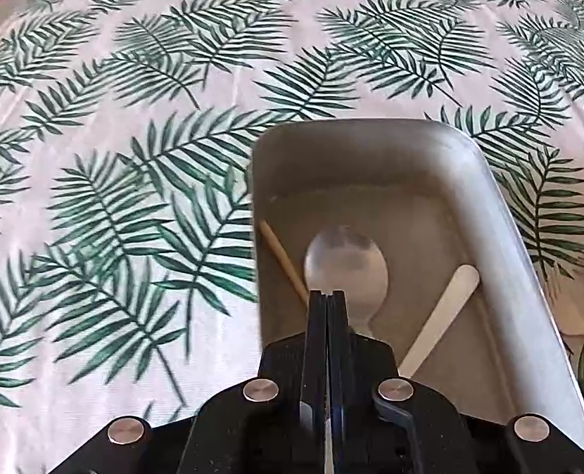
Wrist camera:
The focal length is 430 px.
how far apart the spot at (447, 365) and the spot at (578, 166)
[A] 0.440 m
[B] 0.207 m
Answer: B
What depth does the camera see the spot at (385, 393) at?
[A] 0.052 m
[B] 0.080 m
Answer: B
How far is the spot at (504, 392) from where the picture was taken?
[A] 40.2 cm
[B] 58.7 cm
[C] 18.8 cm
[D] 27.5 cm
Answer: C
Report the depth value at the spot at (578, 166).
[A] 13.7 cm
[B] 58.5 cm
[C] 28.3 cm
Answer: C
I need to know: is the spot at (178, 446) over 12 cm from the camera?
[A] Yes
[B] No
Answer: B
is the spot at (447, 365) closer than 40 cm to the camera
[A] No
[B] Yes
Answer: B
